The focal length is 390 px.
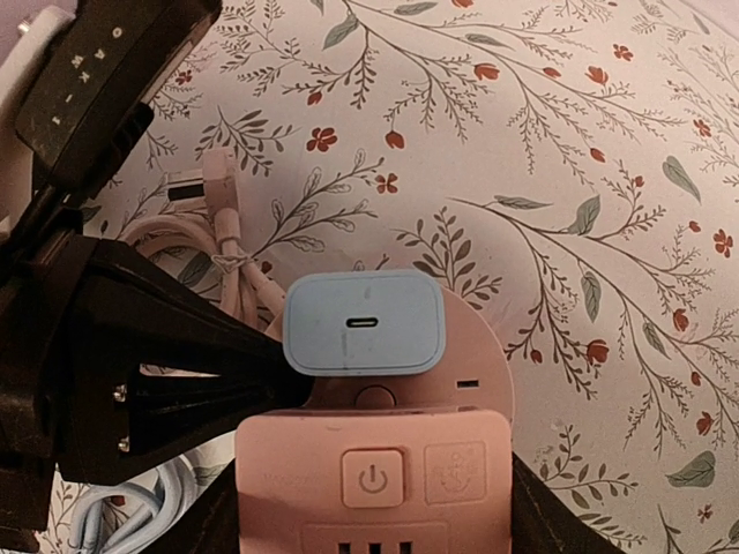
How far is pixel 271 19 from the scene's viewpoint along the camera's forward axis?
9.40 inches

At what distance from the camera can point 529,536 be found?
66 millimetres

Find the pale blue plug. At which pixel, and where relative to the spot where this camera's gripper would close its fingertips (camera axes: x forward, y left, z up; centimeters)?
(363, 323), offset (0.7, 0.3, 4.0)

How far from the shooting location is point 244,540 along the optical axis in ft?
0.23

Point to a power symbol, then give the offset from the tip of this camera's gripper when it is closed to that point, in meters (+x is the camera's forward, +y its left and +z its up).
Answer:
(372, 478), offset (-0.023, 0.001, 0.012)

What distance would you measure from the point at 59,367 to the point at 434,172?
173 mm

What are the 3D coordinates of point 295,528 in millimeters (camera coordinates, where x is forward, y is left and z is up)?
(69, 16, -53)

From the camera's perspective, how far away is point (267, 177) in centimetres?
19.9

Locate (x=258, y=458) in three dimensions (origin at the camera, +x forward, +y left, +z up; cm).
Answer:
(7.4, 2.4, -3.8)

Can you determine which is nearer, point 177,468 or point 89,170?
point 89,170

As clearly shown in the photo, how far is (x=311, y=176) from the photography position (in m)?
0.20

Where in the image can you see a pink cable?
(232,248)

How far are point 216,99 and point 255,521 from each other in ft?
0.77

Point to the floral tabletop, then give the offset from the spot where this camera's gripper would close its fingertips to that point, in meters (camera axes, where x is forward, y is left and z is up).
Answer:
[554,173], offset (0.088, -0.092, 0.104)

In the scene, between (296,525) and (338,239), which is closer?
(296,525)

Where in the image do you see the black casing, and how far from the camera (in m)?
(87, 69), 0.054 m

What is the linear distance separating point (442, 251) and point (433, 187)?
0.03m

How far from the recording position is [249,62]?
227 millimetres

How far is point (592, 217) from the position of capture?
0.17 m

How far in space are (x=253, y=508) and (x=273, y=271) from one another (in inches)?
4.98

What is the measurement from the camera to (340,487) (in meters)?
0.07

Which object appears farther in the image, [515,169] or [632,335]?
[515,169]
